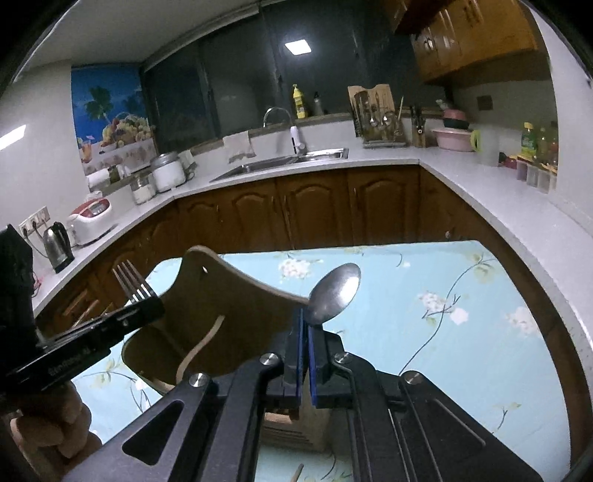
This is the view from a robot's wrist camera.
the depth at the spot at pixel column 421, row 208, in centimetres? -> 100.1 centimetres
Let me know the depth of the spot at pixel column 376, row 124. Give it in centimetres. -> 115.6 centimetres
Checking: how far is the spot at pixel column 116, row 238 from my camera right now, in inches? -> 34.2 inches
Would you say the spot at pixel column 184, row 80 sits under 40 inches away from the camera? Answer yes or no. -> no
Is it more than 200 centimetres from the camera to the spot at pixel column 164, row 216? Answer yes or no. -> no
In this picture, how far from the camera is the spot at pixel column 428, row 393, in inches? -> 2.2 inches
